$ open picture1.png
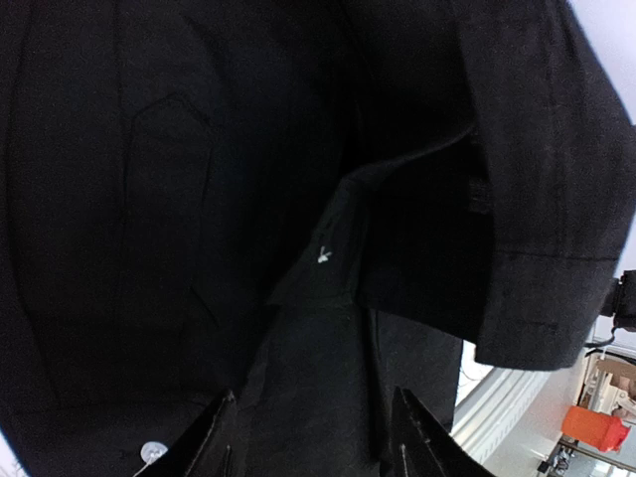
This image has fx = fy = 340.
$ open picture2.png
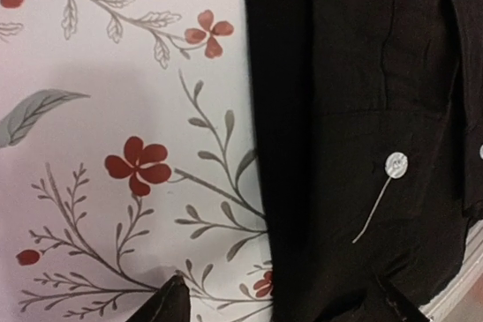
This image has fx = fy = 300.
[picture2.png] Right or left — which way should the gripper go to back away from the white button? left
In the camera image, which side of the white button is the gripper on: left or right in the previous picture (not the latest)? right
